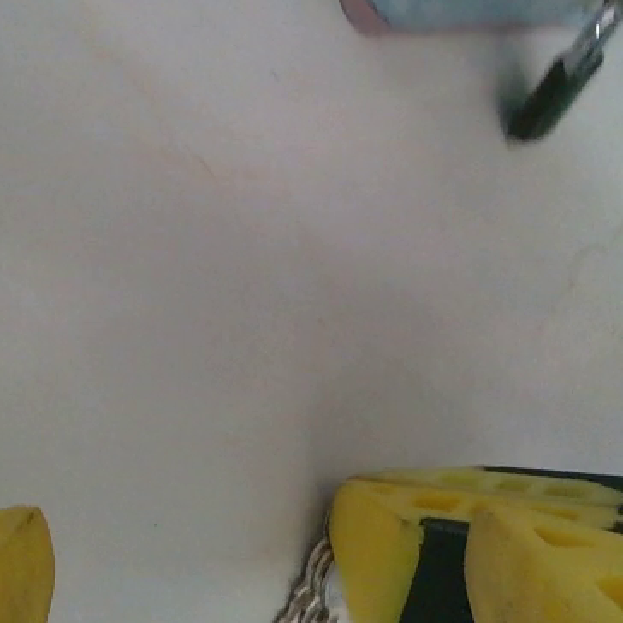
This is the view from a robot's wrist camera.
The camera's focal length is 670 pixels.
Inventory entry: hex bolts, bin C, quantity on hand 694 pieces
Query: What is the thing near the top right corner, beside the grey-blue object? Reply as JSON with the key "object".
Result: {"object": "shiny metallic piece with a dark end"}
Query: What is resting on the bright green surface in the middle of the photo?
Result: The surface is pale off-white, not green.
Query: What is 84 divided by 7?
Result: It's 12.
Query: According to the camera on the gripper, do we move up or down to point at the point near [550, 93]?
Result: Up
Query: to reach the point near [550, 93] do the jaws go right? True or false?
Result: True
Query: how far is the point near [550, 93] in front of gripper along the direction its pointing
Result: 0.163 metres
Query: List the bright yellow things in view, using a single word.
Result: Fingers
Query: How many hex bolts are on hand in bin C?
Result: There are 694 pieces on hand.
